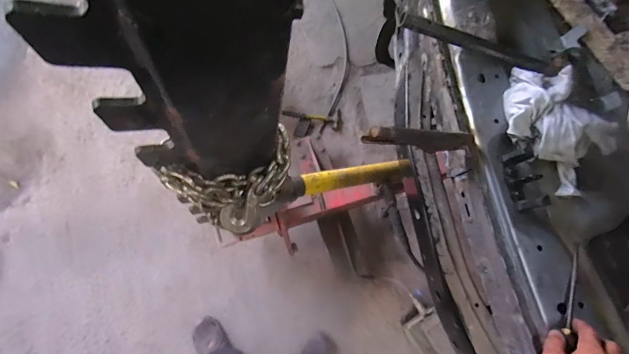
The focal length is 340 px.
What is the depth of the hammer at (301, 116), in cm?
148.0
